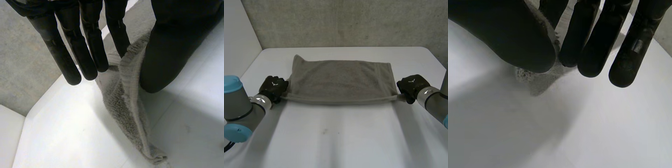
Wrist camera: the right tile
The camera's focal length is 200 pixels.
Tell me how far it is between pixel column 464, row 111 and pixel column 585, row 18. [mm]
120 mm.
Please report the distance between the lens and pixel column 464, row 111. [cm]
16.0 cm.
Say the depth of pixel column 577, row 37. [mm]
138 mm.
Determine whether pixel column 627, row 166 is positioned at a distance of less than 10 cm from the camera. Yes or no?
No.
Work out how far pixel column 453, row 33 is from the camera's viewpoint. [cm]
19.5 cm.
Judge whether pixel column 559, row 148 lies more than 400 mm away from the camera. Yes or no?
No.
